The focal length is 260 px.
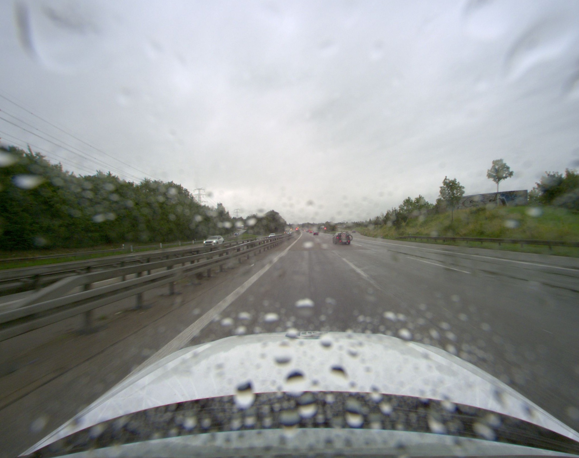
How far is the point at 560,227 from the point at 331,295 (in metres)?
23.6

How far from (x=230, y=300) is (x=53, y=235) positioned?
35100 millimetres

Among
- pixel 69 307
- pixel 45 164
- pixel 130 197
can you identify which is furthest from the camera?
pixel 130 197

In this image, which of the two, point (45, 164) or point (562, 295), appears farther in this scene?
point (45, 164)

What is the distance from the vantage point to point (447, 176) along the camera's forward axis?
2972 centimetres

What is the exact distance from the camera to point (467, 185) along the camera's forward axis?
29.2m

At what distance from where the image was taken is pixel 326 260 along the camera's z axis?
41.6ft

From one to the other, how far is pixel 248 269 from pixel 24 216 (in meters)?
29.6

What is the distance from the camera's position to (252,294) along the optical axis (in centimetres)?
636

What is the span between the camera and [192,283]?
8044 mm

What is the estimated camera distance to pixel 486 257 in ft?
40.7

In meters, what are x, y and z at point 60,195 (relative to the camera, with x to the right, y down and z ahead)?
(-26.58, -3.84, 31.98)

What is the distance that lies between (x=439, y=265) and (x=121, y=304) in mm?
10632

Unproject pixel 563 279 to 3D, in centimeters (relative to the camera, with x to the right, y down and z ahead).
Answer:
(777, 140, 694)

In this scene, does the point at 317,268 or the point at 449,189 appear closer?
the point at 317,268

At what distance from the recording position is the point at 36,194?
2983cm

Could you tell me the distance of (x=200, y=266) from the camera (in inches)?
326

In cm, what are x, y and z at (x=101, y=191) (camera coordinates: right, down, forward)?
(-2882, -567, 4193)

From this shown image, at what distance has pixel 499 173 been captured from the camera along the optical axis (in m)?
31.3

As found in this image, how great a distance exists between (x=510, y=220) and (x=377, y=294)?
26.3 meters

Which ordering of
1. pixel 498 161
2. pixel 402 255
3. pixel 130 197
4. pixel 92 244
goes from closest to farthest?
pixel 402 255 < pixel 498 161 < pixel 92 244 < pixel 130 197

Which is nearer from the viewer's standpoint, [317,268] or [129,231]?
[317,268]

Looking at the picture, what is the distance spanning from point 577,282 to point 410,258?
658 centimetres
